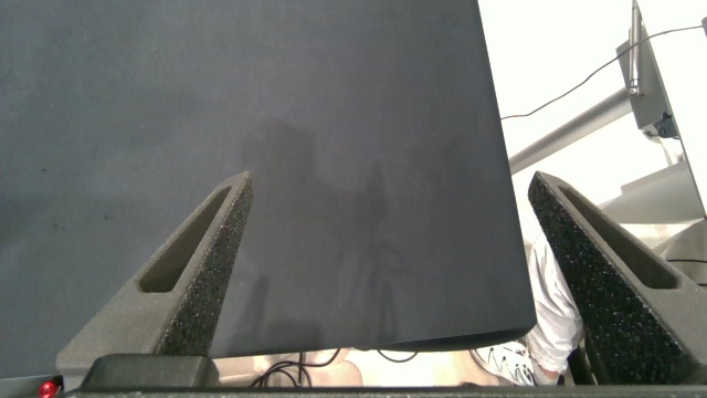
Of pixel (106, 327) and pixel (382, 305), pixel (106, 327) is higher.
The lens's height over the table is 12 in.
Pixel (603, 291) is 9 in above the table.
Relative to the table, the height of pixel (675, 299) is 10 in.
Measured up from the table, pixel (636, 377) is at 9 in.
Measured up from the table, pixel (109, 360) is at 9 in.
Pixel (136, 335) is 9 in above the table.
